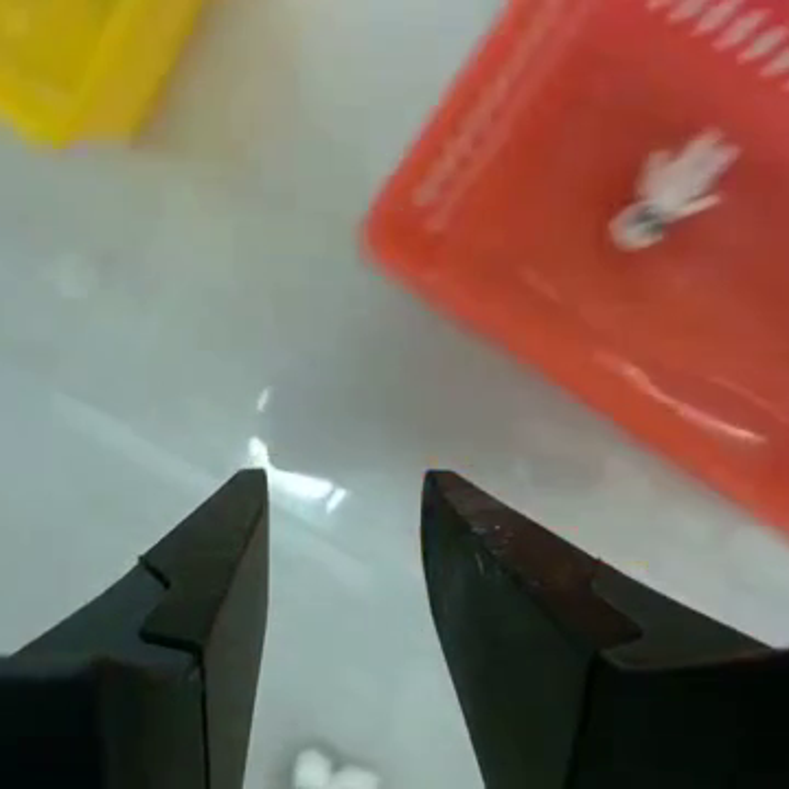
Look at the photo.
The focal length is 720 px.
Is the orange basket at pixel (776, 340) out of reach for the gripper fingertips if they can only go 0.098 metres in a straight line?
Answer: yes
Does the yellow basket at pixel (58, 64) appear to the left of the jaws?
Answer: yes
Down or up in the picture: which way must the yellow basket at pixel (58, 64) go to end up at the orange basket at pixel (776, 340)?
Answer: down
